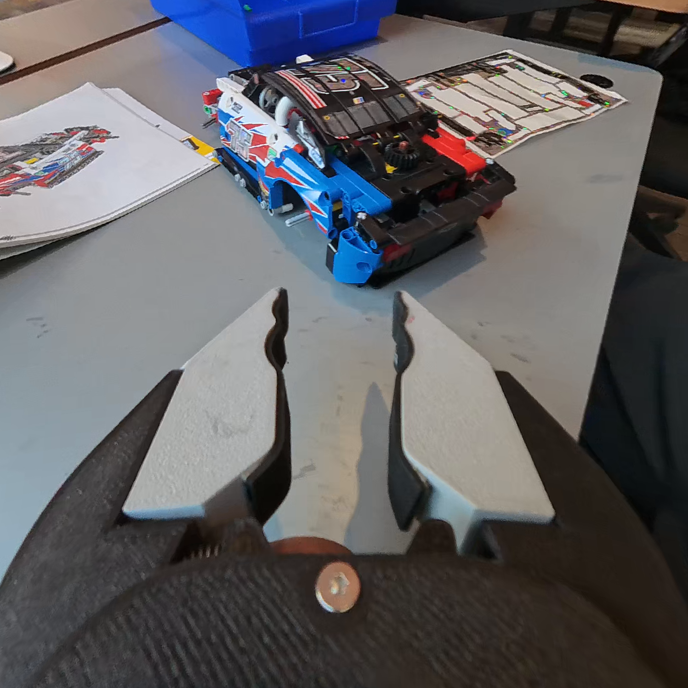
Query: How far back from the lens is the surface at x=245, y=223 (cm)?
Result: Approx. 25.8 centimetres.
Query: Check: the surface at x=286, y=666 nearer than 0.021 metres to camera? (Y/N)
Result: N.
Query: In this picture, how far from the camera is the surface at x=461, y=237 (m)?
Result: Approx. 0.255 metres.
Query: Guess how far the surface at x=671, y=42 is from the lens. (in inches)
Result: Approx. 17.0 inches.
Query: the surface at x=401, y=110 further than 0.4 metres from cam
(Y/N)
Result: N.
